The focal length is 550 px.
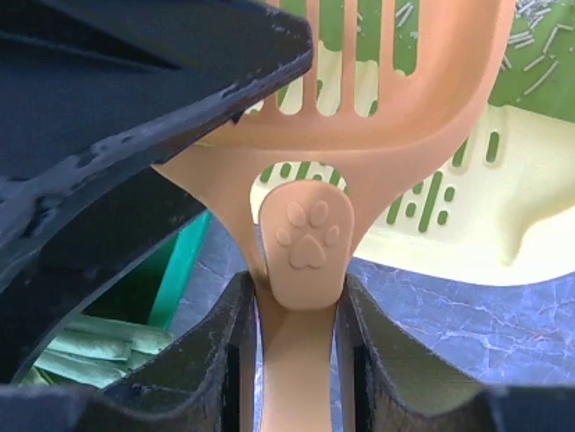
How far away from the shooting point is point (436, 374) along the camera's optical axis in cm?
8.0

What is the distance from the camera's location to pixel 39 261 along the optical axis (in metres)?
0.152

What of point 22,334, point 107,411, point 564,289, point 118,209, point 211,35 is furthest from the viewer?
point 564,289

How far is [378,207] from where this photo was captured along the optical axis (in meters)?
0.129

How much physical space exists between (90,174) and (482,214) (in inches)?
6.40

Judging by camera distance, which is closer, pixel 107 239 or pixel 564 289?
pixel 107 239

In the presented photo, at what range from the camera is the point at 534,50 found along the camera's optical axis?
0.880ft

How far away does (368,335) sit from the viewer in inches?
3.88

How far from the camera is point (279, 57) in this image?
11.7 cm

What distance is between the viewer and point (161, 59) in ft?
0.336

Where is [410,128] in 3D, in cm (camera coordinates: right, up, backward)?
(3.1, 2.2, -13.5)

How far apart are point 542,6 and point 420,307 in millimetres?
180

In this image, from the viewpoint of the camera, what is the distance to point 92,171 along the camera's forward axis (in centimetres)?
8.9

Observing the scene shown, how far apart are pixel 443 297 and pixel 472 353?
0.150 ft

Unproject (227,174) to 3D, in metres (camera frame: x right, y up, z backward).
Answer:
(-0.014, 0.010, -0.128)

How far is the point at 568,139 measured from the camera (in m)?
0.205

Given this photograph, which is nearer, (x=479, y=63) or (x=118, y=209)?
(x=479, y=63)

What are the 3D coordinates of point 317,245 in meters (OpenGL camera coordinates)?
(0.007, -0.007, -0.123)

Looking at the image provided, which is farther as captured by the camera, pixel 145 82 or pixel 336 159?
pixel 336 159

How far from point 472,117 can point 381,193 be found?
0.028 m

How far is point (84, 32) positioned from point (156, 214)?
80 millimetres

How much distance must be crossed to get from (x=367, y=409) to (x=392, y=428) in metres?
0.021

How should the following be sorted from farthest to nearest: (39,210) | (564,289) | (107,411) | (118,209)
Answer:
(564,289)
(118,209)
(39,210)
(107,411)
